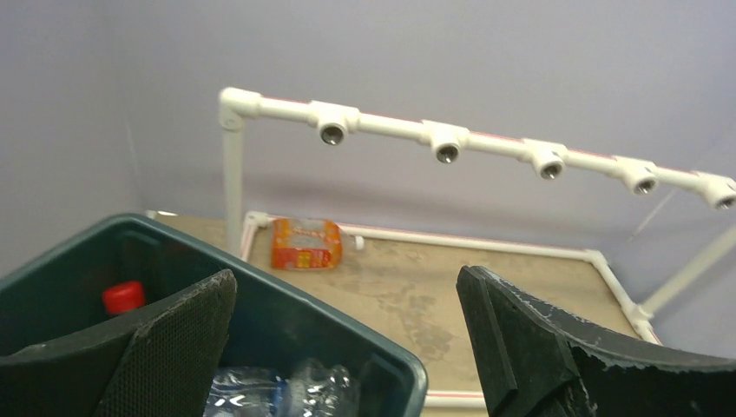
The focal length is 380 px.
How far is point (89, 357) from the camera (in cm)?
6.7
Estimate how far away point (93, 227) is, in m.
0.326
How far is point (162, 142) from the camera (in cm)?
70.9
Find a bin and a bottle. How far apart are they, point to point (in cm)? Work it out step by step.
Bin: pixel (287, 329), depth ~ 33.2 cm
Bottle: pixel (310, 243), depth ~ 74.2 cm
Gap in the image plane ~ 6.2 cm
Depth gap = 74.2 - 33.2 = 41.0 cm
Total distance = sqrt(gap in the image plane**2 + depth gap**2) = sqrt(6.2**2 + 41.0**2) = 41.5 cm
